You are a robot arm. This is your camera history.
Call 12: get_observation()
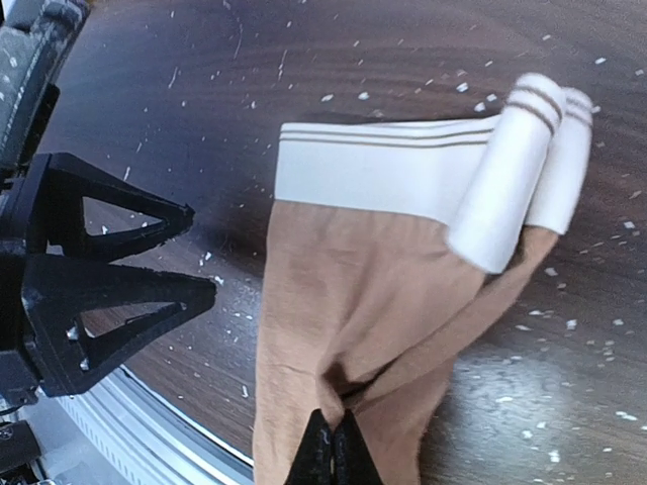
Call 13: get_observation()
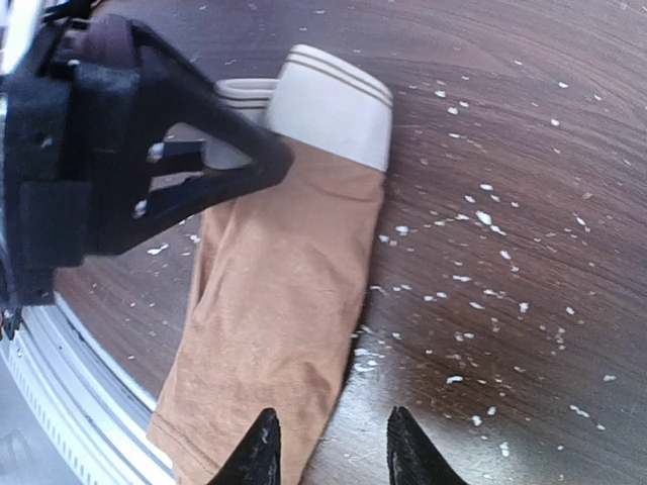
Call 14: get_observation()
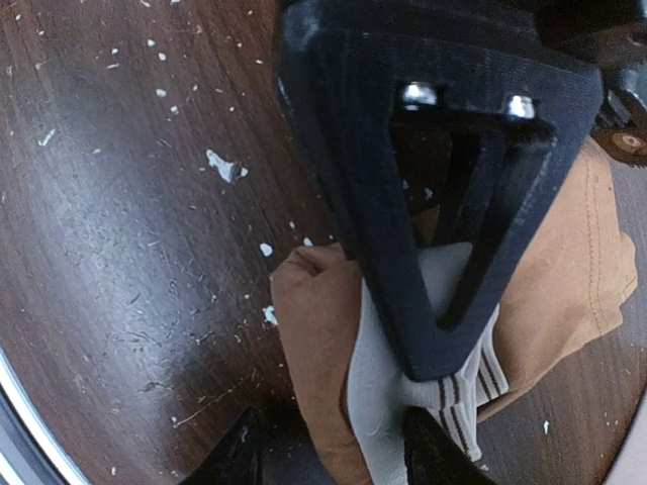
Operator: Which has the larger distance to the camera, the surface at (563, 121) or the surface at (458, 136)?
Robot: surface at (458, 136)
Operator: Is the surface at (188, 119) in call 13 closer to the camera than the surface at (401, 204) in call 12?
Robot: yes
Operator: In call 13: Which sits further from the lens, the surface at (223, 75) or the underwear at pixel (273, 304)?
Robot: surface at (223, 75)
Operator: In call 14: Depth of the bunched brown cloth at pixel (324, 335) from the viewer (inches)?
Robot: 3.3
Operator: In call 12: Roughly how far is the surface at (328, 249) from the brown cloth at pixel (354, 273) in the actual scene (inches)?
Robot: 0.7
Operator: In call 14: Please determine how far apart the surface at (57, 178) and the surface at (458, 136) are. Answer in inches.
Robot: 5.0
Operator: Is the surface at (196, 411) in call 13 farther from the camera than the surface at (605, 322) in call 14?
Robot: yes
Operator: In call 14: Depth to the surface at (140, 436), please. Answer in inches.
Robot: 3.6
